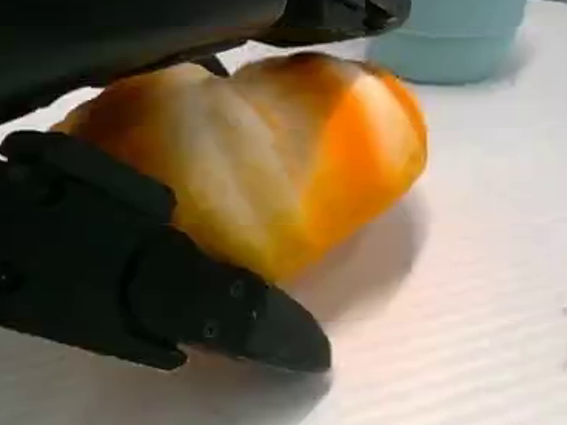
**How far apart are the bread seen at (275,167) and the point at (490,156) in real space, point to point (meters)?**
0.126 metres

